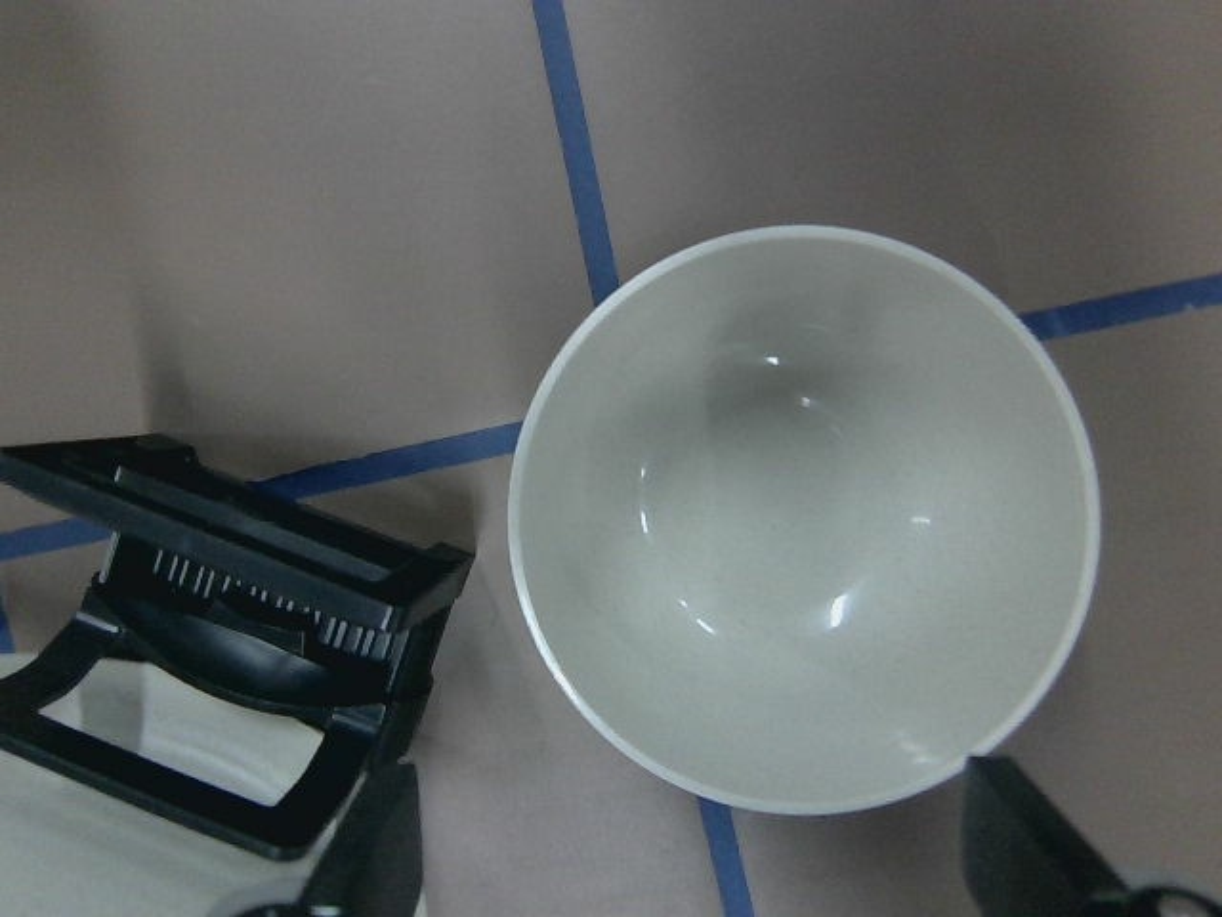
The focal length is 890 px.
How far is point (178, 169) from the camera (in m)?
0.302
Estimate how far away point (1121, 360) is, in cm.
29.0
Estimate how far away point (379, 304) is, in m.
0.301
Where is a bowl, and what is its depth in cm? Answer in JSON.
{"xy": [804, 491], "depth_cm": 29.9}
